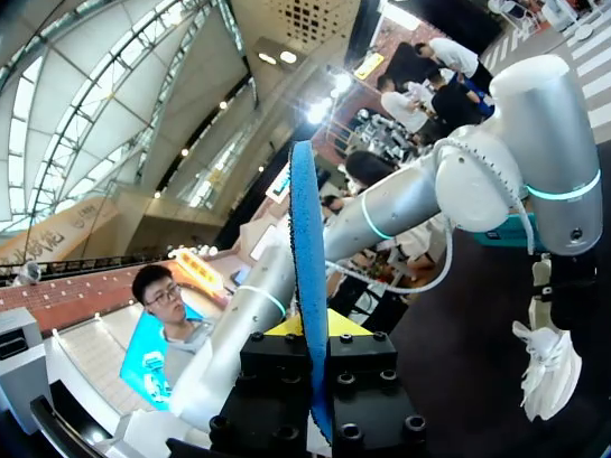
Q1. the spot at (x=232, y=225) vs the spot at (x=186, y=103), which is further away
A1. spot at (x=232, y=225)

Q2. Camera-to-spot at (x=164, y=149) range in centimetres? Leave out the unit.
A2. 461

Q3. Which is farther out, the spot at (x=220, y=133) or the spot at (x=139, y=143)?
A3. spot at (x=220, y=133)

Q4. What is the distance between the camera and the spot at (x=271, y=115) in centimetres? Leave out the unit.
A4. 610

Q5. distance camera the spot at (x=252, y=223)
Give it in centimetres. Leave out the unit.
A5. 687

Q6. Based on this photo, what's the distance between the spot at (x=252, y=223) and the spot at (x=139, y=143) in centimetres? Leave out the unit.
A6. 393

